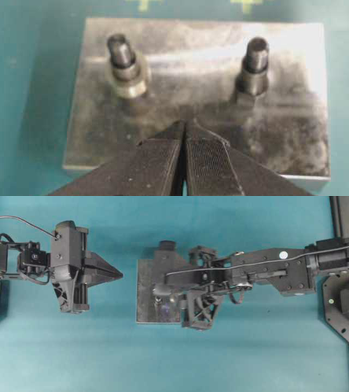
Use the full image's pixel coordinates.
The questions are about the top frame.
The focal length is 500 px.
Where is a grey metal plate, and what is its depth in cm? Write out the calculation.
Position in the image: (198, 98)
Opposite edges: (74, 89), (326, 104)
Apparent span = sqrt((326 - 74)^2 + (104 - 89)^2) = 252 px
Actual span ≈ 14.7 cm
Depth = focal length * actual span / apparent span = 500 * 14.7 / 252 = 29.2 cm
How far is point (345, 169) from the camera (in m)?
0.295
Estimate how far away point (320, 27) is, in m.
0.310
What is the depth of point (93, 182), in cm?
9.6
